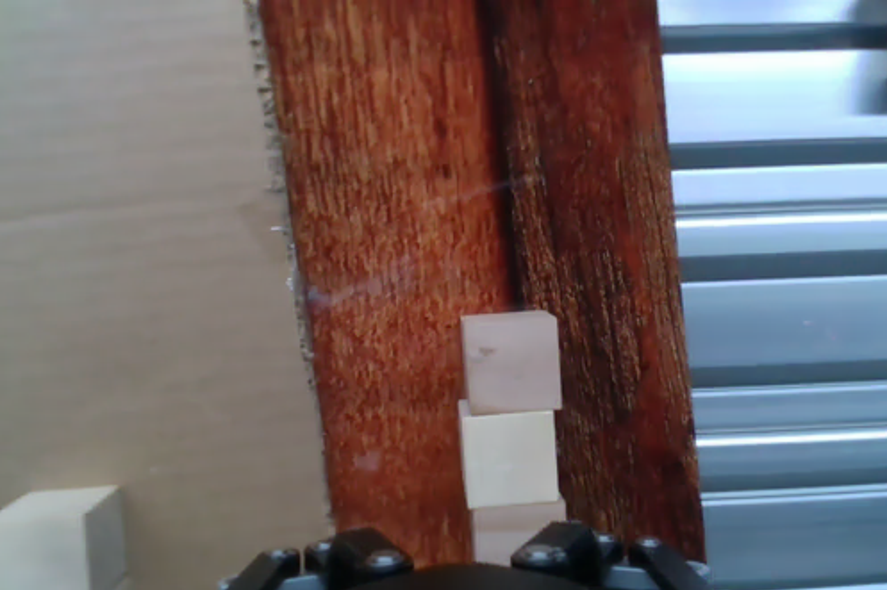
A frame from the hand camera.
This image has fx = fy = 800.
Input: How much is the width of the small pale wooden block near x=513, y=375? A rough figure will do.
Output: 3 cm
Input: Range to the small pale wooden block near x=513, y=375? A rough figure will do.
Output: 26 cm
